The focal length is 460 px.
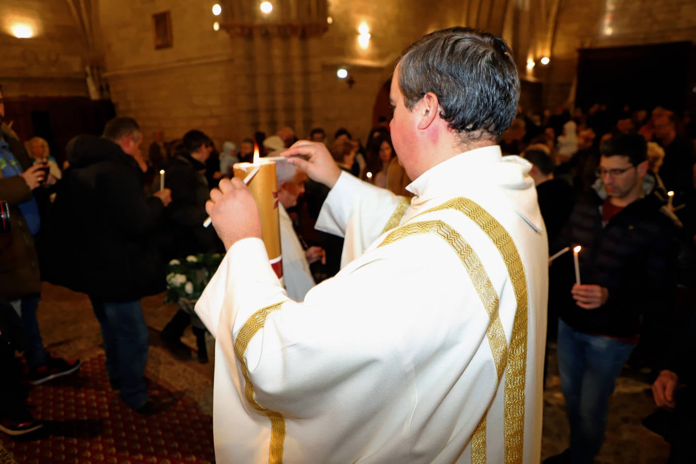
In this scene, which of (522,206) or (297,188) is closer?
(522,206)

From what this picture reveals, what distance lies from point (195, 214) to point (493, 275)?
3.30 metres

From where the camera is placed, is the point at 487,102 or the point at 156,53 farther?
the point at 156,53

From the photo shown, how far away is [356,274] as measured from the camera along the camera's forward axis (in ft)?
2.91

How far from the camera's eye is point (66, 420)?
2.89 meters

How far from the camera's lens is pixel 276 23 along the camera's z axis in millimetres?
8242

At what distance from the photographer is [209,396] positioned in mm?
3186

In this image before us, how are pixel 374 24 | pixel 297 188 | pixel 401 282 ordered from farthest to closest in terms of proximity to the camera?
pixel 374 24 → pixel 297 188 → pixel 401 282

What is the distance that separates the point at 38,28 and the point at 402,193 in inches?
442

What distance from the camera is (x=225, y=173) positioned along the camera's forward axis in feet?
21.7

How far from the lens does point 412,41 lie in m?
10.6

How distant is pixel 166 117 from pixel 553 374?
33.5 ft

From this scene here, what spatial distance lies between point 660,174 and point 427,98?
16.4ft

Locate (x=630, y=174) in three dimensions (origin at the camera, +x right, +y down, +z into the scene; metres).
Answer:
(1.36, -0.28, 2.20)

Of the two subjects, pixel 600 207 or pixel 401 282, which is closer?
pixel 401 282

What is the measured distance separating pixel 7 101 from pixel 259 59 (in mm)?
5633

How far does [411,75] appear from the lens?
1.07m

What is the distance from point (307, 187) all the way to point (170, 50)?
27.3 feet

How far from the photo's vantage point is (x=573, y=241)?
7.89 feet

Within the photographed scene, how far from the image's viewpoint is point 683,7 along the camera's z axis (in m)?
12.5

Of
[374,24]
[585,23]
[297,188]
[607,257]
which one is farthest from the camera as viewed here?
[585,23]

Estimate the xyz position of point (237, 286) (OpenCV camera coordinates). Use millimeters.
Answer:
(-246, 121, 1014)

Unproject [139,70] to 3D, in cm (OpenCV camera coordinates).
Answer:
(-497, -385, 1090)
